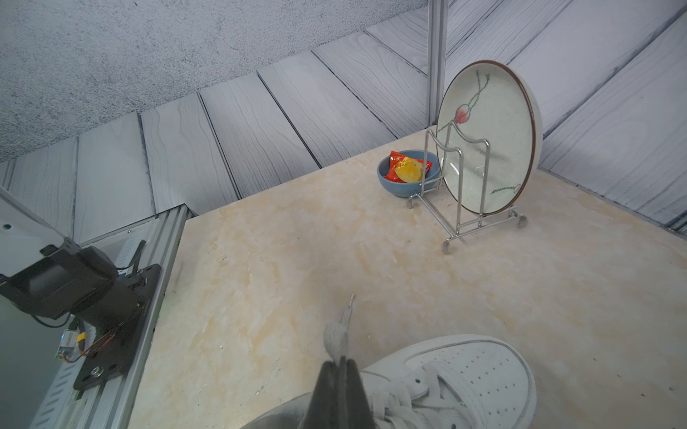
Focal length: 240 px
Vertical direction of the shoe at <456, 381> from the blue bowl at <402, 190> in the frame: down
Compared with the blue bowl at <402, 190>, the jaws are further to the left in the image.
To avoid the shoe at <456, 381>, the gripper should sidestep left.
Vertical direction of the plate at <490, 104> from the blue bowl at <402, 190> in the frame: up
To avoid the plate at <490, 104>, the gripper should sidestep left.
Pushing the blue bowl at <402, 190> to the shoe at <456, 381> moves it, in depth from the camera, closer
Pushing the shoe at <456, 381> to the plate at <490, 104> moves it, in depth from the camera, farther
